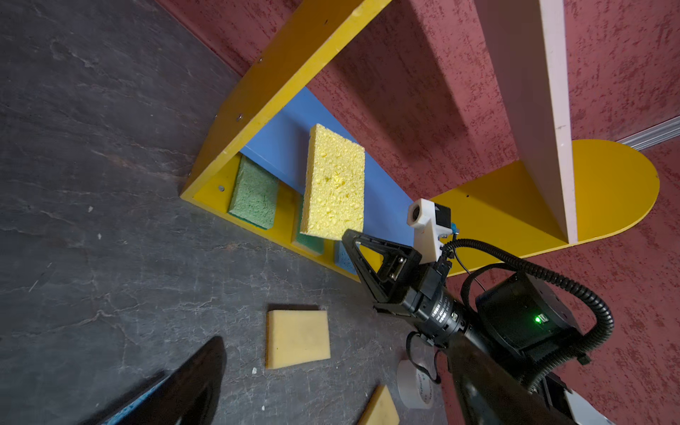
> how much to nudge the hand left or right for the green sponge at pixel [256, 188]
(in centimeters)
Left 13 cm
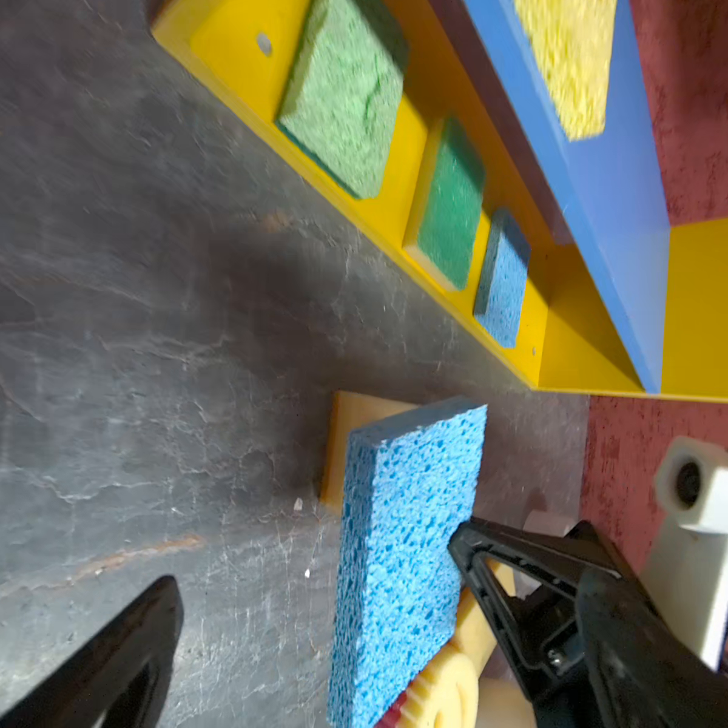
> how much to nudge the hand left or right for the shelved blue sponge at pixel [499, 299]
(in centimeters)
Right 13 cm
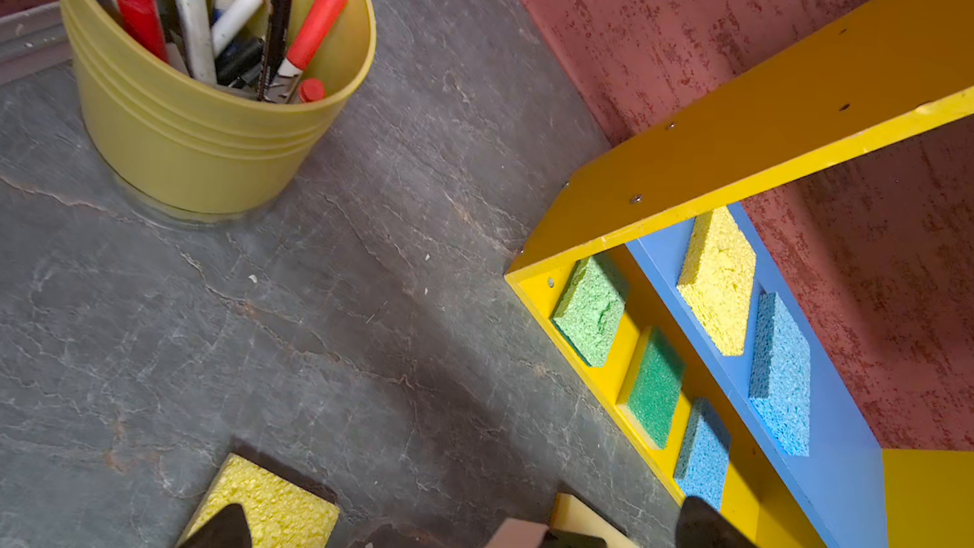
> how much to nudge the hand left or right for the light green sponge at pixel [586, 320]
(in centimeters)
Right 13 cm
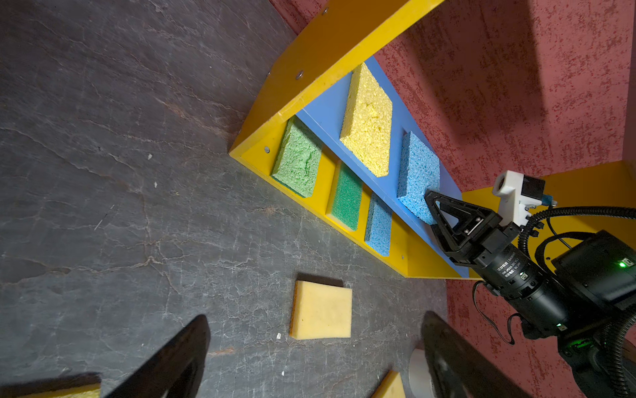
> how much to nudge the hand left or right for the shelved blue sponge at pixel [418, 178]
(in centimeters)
Right 16 cm
